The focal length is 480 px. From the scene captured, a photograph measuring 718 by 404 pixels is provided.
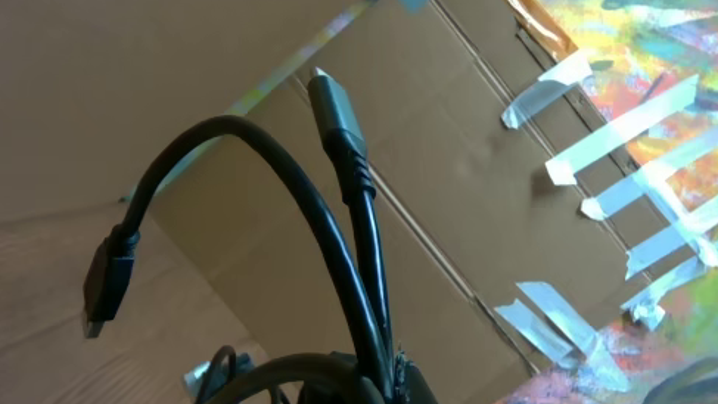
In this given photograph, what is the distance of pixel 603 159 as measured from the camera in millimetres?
923

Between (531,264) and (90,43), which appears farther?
(531,264)

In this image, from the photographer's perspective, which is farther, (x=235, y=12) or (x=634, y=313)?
(x=634, y=313)

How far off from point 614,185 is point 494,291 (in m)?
0.321

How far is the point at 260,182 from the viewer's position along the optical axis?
1.029 metres

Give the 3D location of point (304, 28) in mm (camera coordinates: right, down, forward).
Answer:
(-97, -315, 887)

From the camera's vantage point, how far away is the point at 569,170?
933 mm

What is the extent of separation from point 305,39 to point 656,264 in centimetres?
83.5

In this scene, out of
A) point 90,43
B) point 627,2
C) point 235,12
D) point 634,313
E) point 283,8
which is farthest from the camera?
point 634,313

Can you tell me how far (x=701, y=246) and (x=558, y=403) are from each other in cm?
44.2

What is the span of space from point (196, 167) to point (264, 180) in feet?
0.497

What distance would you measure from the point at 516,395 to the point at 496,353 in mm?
115

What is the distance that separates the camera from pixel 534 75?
0.921 meters

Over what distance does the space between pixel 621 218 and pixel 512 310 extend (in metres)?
0.288

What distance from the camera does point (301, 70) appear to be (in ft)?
3.244

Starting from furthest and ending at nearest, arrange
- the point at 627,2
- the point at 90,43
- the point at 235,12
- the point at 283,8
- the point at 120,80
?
the point at 627,2
the point at 283,8
the point at 235,12
the point at 120,80
the point at 90,43

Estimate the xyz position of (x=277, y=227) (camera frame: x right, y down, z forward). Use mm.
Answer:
(-170, 55, 1032)

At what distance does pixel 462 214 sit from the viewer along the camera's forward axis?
97.3 cm

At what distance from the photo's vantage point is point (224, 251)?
1055 millimetres

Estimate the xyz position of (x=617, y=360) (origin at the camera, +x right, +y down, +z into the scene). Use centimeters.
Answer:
(55.0, 33.7, 97.3)

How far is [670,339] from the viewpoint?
0.952 meters

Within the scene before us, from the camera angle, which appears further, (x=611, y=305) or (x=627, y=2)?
(x=611, y=305)

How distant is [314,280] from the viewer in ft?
3.383
